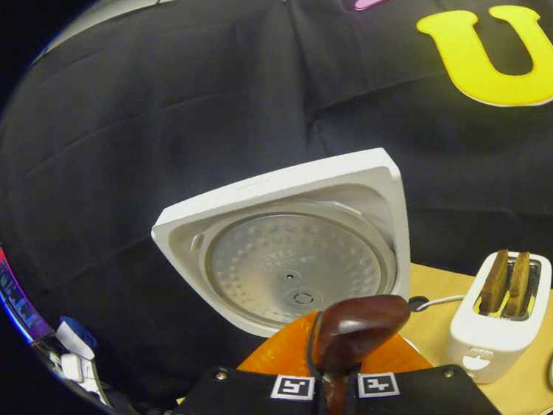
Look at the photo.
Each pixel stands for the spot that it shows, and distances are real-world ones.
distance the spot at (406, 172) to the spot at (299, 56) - 61.2 centimeters
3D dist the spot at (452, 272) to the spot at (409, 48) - 68.7 centimeters
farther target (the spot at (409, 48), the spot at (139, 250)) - the spot at (139, 250)
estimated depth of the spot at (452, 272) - 48.6 centimeters
